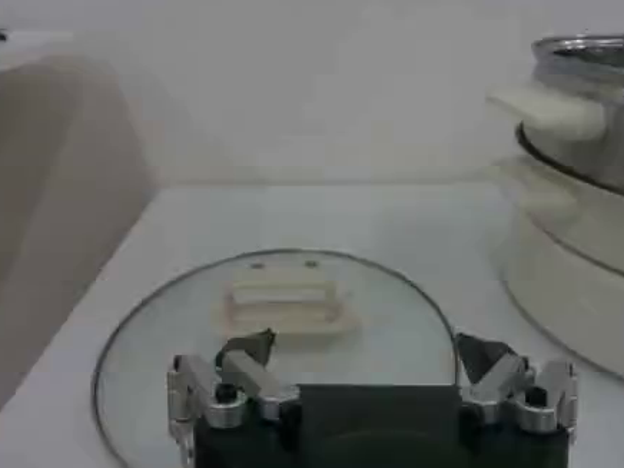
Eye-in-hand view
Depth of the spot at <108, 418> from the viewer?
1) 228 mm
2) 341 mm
2
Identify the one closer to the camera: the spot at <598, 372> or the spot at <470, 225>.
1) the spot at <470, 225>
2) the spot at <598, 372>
2
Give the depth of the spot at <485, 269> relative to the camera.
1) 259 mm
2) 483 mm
2
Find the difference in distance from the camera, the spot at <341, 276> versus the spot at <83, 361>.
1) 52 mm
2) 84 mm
2
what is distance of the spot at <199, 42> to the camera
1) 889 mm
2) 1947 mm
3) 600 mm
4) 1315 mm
3
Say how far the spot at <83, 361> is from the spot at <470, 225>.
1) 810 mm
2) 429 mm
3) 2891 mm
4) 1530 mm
2
